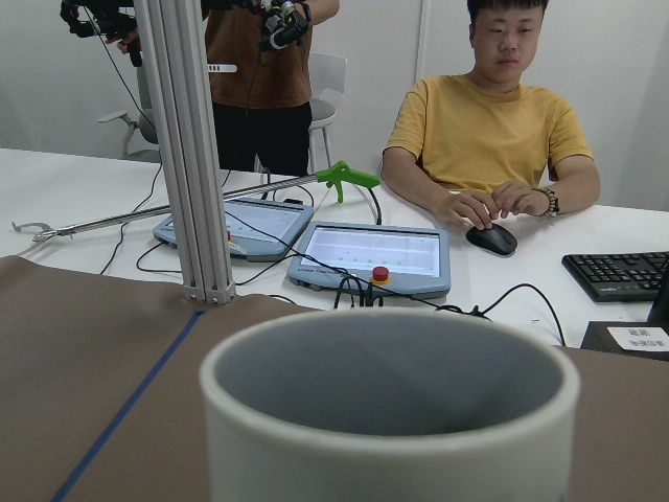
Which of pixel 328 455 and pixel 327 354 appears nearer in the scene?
pixel 328 455

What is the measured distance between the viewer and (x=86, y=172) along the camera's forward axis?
4.548 ft

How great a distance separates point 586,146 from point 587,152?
0.083 ft

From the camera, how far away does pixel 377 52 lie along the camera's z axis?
229.7 centimetres

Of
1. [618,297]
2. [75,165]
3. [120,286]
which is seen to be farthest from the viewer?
[75,165]

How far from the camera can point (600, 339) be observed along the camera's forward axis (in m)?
0.68

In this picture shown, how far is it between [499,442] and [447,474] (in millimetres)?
12

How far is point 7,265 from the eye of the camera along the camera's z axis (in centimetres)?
76.0

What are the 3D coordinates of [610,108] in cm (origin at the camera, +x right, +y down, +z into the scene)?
(124.5, -63.9, 218.3)

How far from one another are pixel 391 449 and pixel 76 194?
1364mm

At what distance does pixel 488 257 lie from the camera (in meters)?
0.99

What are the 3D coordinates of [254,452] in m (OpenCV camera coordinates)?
(-0.017, 0.042, 0.099)

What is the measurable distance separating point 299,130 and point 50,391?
51.26 inches

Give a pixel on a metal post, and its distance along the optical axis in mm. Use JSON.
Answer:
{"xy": [194, 157], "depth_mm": 574}

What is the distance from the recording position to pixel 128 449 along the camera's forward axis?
0.48 meters

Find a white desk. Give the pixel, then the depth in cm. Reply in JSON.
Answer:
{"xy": [63, 177], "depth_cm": 135.5}

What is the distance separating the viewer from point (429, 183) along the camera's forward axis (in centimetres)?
117.4

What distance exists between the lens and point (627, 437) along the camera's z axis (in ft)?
1.61

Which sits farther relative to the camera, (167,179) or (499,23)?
(499,23)
